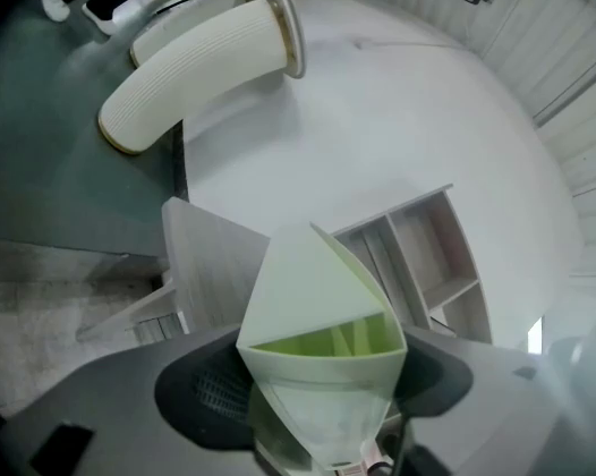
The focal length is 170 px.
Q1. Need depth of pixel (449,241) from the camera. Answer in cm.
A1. It's 44.5 cm away.

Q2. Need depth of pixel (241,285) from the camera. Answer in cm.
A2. It's 24.9 cm away.

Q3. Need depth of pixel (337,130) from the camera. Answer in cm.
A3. It's 64.0 cm away.

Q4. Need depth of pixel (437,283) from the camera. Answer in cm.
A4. It's 48.2 cm away.

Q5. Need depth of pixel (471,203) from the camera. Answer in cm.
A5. It's 49.6 cm away.

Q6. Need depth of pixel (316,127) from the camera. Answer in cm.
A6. It's 65.9 cm away.

